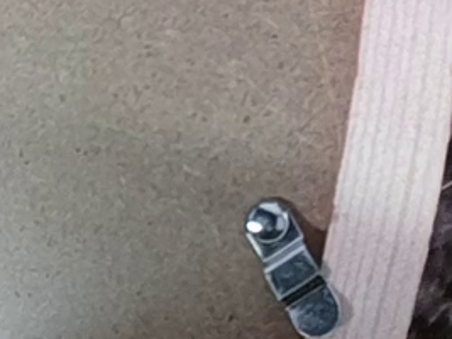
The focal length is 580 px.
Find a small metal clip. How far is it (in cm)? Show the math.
Position in the image: (275, 236)
Endpoints: (258, 203), (325, 334)
Apparent size = sqrt((325 - 258)**2 + (334 - 203)**2) = 147 px
Physical size ~ 2.6 cm
Depth = focal length * physical size / apparent size = 580 * 2.6 / 147 = 10.3 cm
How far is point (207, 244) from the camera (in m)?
0.106
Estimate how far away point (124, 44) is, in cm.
11.2
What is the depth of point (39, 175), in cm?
11.9
